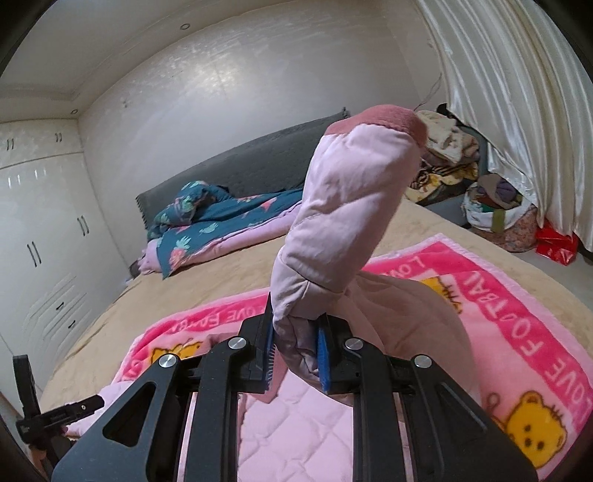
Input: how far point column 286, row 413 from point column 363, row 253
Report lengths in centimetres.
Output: ~32.8 cm
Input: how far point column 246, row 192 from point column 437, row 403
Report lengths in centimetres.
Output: ~191.4 cm
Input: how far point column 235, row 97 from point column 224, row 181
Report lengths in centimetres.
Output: ~84.6 cm
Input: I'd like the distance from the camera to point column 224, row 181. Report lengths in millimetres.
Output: ~1838 mm
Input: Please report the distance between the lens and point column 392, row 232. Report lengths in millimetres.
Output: ~762 mm
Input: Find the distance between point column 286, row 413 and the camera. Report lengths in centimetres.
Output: ~27.7 cm
